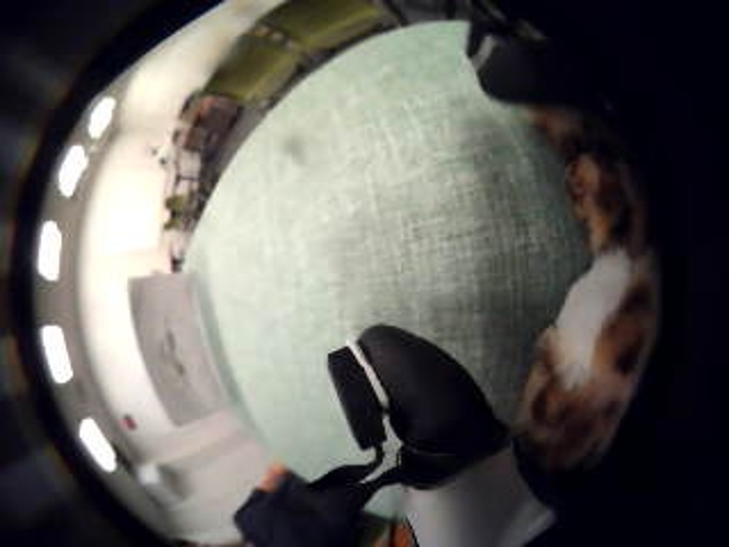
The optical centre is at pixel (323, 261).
### Guess how far point (165, 299) is from the lens. (Unit: meters) Digits only.
0.270

